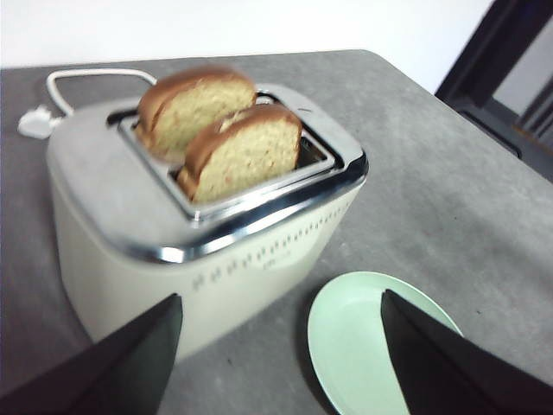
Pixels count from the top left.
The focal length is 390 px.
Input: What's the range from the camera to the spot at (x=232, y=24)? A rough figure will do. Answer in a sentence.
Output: It's roughly 0.78 m from the lens.
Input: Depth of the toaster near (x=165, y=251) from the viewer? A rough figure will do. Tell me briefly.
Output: About 0.23 m from the camera.
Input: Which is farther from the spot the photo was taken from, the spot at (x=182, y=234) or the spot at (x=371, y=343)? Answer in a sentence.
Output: It would be the spot at (x=371, y=343).
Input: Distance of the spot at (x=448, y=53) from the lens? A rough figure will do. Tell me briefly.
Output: Somewhere near 1.51 m.
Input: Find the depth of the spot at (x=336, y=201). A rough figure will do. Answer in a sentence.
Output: Its depth is about 0.33 m.
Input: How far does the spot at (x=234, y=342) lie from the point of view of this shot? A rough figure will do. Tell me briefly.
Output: Estimated at 0.40 m.
